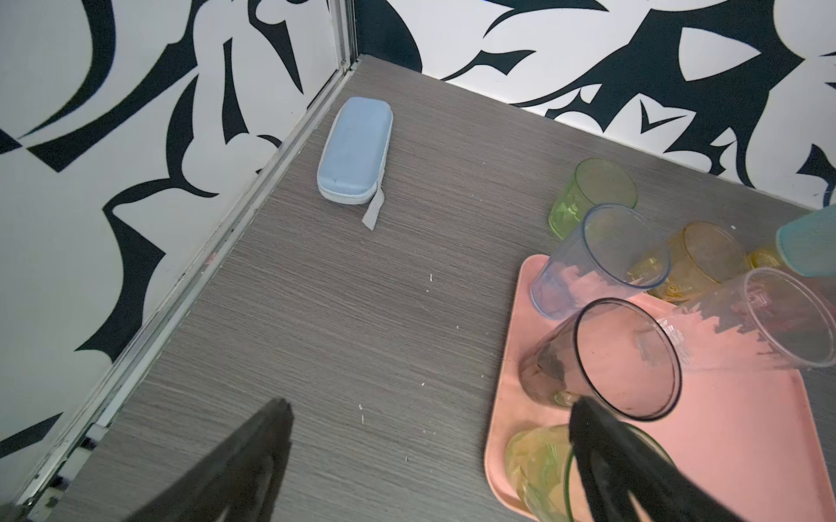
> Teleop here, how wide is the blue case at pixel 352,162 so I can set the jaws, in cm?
About 8.5 cm, judging by the image.
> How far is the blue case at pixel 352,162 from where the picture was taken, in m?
Estimated at 0.395 m.
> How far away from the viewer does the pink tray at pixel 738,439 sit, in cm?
Approximately 34.1 cm.
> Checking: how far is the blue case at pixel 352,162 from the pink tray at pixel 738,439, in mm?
About 566 mm.
